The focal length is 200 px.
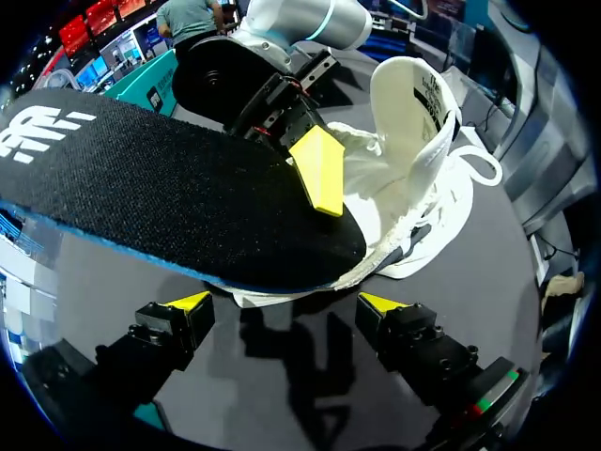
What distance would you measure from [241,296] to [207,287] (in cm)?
4.1

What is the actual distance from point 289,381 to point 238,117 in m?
0.229

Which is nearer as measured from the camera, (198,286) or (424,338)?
(424,338)

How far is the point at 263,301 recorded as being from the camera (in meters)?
0.172

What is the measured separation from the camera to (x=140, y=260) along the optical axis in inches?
7.83

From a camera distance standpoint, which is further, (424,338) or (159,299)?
(159,299)

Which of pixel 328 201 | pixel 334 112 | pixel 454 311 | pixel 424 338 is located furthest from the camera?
pixel 334 112

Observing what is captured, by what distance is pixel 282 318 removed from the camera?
167 millimetres

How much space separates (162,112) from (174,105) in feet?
0.266

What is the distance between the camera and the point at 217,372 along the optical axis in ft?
0.470

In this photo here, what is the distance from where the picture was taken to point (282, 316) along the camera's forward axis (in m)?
0.168

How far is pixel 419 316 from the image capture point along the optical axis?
0.215 feet

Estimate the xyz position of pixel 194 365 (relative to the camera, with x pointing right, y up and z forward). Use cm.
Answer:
(-10.1, -14.2, 14.6)

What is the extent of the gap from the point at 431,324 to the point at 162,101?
1.715 ft

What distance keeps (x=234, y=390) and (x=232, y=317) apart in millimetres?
78

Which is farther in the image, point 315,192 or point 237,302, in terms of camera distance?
point 237,302

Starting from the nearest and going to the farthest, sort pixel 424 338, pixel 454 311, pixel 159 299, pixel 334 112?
pixel 424 338 < pixel 454 311 < pixel 159 299 < pixel 334 112

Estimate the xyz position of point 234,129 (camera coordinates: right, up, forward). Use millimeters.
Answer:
(-47, 75, 139)

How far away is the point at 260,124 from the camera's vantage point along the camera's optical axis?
13.2 cm

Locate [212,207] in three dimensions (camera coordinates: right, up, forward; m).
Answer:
(-0.024, 0.005, 0.055)

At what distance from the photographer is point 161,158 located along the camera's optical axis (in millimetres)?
49

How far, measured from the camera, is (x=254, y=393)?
0.439ft

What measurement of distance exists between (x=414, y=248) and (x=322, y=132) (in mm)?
137
